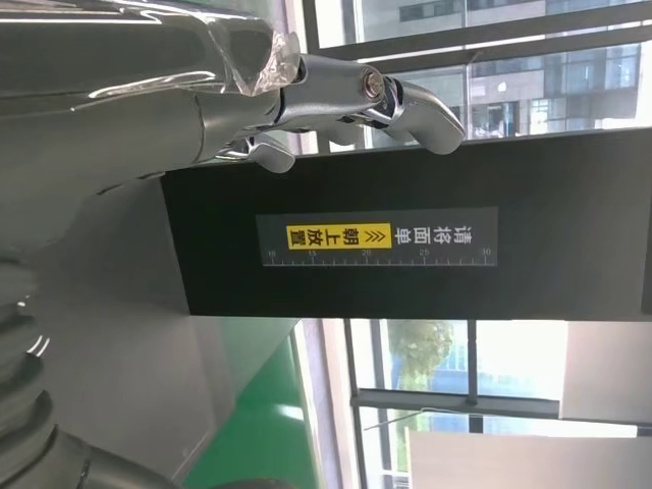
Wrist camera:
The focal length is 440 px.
What distance is the surface at (644, 213) from the camera at? A rough figure will do.
Answer: 0.32 metres, roughly.
What is the true 3D distance from the surface at (648, 272) to the surface at (597, 193)? A rough figure will do.
Answer: Estimated: 0.08 metres.
Estimate the camera's range to the surface at (648, 272). A rough figure will do.
Answer: Estimated at 0.32 metres.
